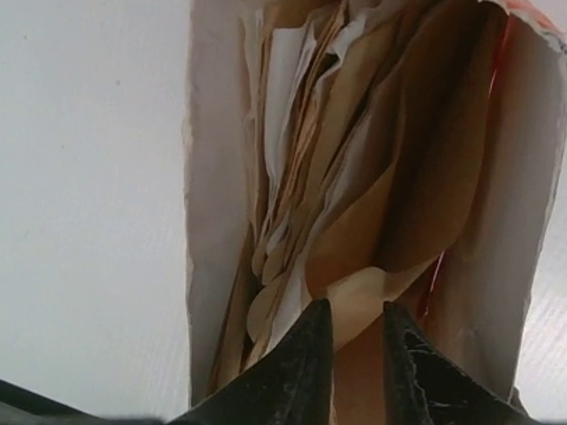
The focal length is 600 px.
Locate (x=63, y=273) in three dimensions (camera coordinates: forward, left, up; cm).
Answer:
(28.9, 10.0, -2.9)

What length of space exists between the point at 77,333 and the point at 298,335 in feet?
0.705

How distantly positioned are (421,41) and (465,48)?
0.080ft

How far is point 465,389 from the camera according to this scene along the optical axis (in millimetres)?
85

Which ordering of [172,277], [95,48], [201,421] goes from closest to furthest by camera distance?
1. [201,421]
2. [95,48]
3. [172,277]

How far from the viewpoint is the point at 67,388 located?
1.042 ft

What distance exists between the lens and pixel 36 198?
0.277m

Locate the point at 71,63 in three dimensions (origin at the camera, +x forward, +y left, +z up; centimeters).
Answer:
(24.8, 8.1, 5.8)

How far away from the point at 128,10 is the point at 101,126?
0.157 ft

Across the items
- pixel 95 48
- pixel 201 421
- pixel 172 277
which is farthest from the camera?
pixel 172 277

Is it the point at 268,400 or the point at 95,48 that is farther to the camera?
the point at 95,48

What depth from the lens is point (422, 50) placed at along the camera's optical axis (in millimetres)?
162

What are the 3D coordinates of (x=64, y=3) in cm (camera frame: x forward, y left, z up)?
(23.9, 8.0, 7.8)

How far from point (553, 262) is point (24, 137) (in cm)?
22.3

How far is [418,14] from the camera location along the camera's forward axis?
161 millimetres

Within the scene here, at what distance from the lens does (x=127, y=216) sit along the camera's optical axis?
0.268m

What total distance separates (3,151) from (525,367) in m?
0.242

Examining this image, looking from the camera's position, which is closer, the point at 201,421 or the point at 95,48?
the point at 201,421

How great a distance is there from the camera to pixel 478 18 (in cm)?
17.6

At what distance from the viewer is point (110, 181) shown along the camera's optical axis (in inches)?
10.38

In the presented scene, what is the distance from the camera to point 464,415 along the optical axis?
0.074m

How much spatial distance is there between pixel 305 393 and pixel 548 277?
0.172 metres
